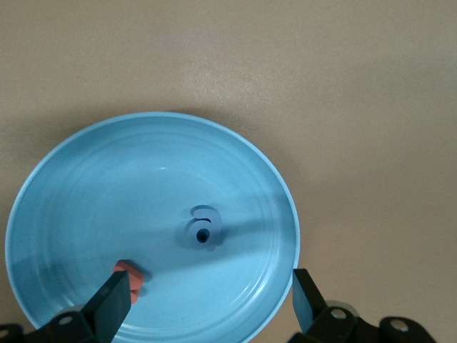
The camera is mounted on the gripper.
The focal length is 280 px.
From the wrist camera's point of view, how high or low is the blue plate at (x=167, y=192) relative to the gripper's aim? A rough figure will do.
Answer:
up 0.04 meters
Looking at the image, does the blue plate at (x=167, y=192) sit to the right of the end effector? Write 1 for yes and 0 for no.
Answer:
0
What forward advance puts the fingertips level with the blue plate at (x=167, y=192)? A rough figure will do.
Answer:
0.05 meters
